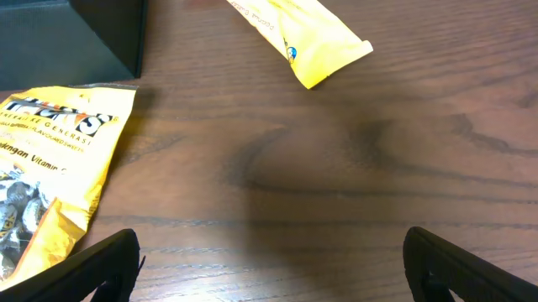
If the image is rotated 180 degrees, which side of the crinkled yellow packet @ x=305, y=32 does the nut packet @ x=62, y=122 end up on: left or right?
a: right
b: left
a

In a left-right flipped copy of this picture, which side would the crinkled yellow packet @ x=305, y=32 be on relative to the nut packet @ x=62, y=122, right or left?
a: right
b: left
b

